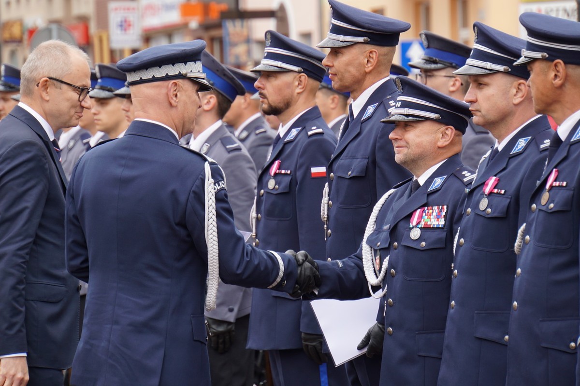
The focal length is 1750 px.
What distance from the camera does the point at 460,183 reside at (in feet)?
27.8

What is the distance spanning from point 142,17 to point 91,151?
184 ft

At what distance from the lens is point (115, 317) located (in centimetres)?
748

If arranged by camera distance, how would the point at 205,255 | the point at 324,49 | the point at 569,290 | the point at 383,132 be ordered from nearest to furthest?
the point at 569,290 < the point at 205,255 < the point at 383,132 < the point at 324,49

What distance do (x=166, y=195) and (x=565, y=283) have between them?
1852mm

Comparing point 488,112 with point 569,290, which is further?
point 488,112

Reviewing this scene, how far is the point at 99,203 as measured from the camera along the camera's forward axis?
763 cm

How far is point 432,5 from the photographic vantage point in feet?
115

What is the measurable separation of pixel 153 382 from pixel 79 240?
94 centimetres

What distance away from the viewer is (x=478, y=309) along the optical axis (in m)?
7.60

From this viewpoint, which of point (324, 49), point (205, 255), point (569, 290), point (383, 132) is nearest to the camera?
point (569, 290)

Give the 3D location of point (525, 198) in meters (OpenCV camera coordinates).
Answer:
(0.99, 0.02, 7.36)

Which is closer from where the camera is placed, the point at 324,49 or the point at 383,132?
the point at 383,132

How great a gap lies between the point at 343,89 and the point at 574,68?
388 centimetres

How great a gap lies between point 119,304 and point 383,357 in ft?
5.50

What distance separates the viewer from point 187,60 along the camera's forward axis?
7.95m

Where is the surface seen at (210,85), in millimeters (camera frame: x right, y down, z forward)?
(-378, -508, 8244)

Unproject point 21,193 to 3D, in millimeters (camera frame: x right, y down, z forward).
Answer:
(-1335, 4, 8691)

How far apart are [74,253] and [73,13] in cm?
7018

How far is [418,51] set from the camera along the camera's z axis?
24086 mm

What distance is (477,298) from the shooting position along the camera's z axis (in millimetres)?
7599

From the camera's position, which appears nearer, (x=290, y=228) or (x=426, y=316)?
(x=426, y=316)

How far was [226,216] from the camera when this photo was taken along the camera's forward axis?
7.67 meters
